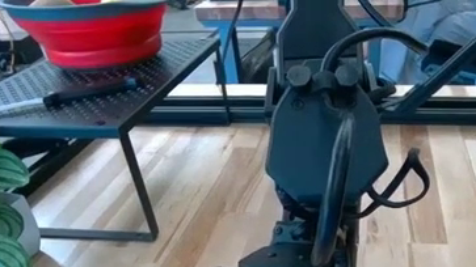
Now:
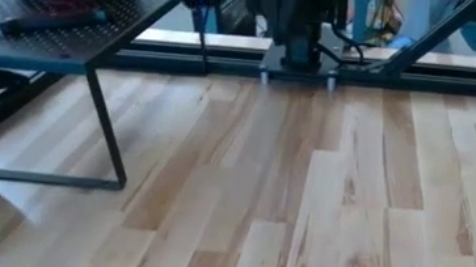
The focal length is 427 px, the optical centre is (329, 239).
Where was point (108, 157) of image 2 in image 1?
[140, 210]
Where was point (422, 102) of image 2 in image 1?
[440, 135]
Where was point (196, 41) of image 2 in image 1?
[218, 93]
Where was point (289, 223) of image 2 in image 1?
hidden
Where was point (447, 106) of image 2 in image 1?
[465, 137]
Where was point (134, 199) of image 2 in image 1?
[166, 250]
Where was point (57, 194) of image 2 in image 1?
[95, 248]
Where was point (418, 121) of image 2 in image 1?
[437, 154]
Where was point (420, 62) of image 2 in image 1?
[435, 96]
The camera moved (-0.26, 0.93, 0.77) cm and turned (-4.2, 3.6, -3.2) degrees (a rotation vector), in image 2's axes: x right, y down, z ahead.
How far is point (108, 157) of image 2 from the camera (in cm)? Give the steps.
Match in image 1: (140, 210)
Lens distortion: small
With the camera's turn undone = (140, 210) rotated by (4.2, -3.6, 3.2) degrees = (108, 165)
Parallax in y = 165 - 157 = 8 px, too small to triangulate
Depth by eye ≈ 50.7 cm
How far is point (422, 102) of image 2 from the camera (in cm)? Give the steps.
Match in image 1: (440, 135)
Lens distortion: small
With the camera's turn undone = (440, 135) rotated by (4.2, -3.6, 3.2) degrees = (420, 109)
Parallax in y = 109 - 102 = 7 px, too small to triangulate
Depth by eye ≈ 66.8 cm
